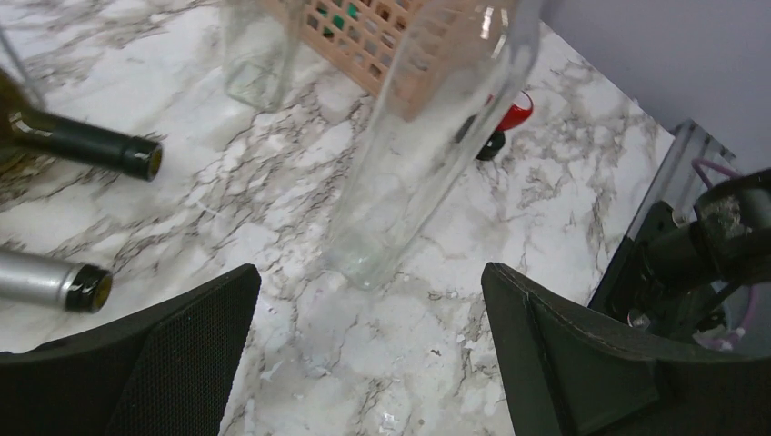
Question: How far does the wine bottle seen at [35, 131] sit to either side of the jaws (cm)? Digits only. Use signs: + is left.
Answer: 21.0

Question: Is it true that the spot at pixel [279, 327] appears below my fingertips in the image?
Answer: yes

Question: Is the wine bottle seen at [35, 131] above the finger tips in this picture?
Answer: yes

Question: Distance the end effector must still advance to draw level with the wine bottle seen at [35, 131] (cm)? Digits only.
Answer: 11.9

